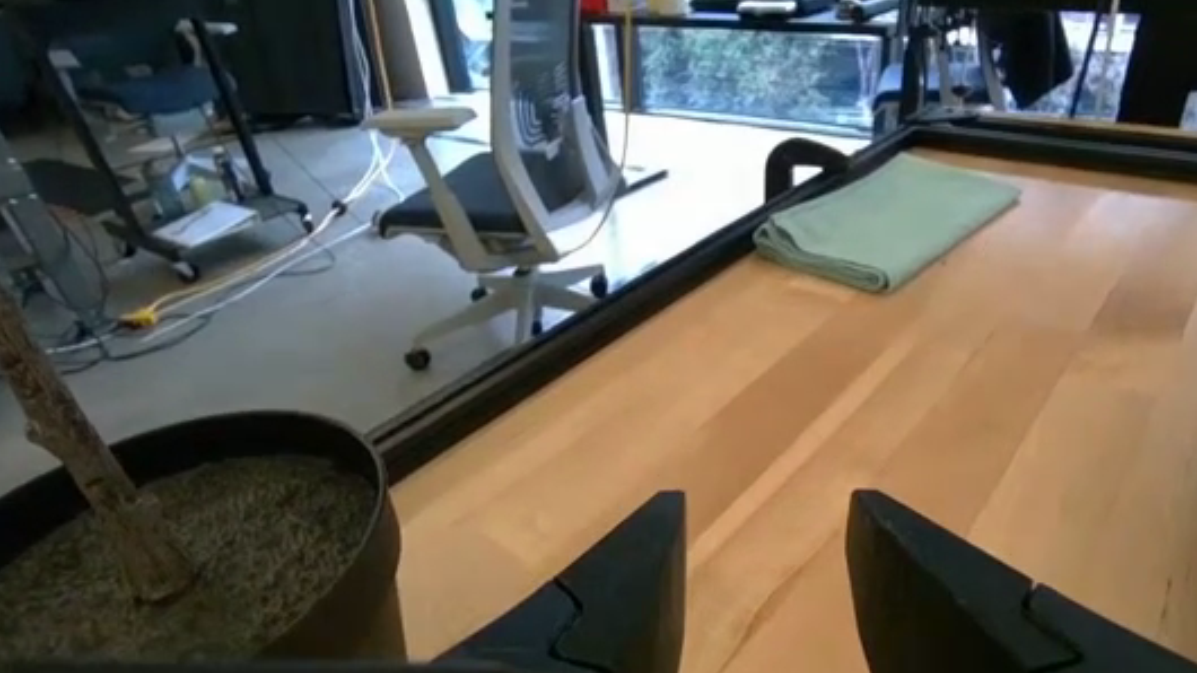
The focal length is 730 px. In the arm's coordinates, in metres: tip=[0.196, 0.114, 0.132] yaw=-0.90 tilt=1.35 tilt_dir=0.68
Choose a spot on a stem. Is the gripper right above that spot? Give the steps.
Stem: pixel (156, 565)
Where the gripper would land: below the picture
Gap right in the picture ≈ -0.160 m
Gap up in the picture ≈ 0.058 m
Picture right, in the arm's axes = (cos(yaw), sin(yaw)) = (cos(-0.90), sin(-0.90)) = (0.622, -0.783)
Picture up, in the arm's axes = (-sin(yaw), cos(yaw)) = (0.783, 0.622)
Move = gap right × picture right + gap up × picture up = -0.160 × (0.622, -0.783) + 0.058 × (0.783, 0.622) = (-0.054, 0.161) m
Target = tip + move = (0.196, 0.114) + (-0.054, 0.161) = (0.142, 0.275) m
Distance to move = √((-0.054)² + 0.161²) = 0.170 m
Lined up (within 0.02 m)? 0.170 ≥ 0.02, so no
